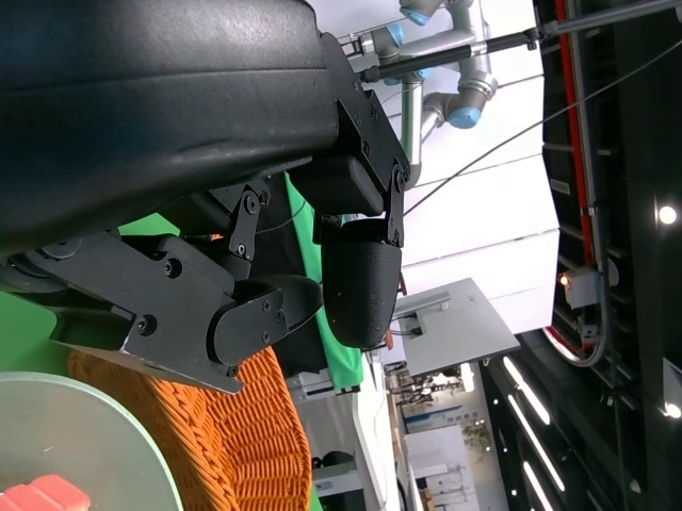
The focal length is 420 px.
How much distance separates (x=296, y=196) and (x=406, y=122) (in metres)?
0.688

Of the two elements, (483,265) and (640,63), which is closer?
(483,265)

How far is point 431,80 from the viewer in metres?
1.642

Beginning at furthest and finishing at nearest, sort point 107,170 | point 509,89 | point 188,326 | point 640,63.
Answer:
point 640,63 > point 509,89 > point 188,326 > point 107,170

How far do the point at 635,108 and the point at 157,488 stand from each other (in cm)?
366.8

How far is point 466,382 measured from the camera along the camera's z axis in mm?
4676

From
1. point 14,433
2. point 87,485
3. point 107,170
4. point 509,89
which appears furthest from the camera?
point 509,89

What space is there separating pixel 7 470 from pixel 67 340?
146mm

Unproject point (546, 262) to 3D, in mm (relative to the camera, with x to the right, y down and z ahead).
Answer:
(1003, 30, 2097)

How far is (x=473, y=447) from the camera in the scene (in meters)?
4.759

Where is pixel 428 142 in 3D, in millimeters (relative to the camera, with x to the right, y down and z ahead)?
(369, -527, 1907)

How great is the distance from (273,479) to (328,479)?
82.1 cm

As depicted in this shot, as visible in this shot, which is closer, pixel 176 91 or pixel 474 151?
pixel 176 91

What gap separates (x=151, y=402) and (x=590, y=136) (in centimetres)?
398.3

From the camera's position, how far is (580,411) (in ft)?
14.857

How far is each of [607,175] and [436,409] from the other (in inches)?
117.35

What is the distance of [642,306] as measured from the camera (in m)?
3.454

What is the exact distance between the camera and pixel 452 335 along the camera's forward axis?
1398 mm

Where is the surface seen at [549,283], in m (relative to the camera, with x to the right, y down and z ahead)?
(1.064, 0.144, 2.189)

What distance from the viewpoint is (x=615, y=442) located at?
440.7 centimetres

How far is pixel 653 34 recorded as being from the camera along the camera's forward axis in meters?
2.602

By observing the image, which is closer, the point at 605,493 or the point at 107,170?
the point at 107,170

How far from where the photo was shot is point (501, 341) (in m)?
1.300
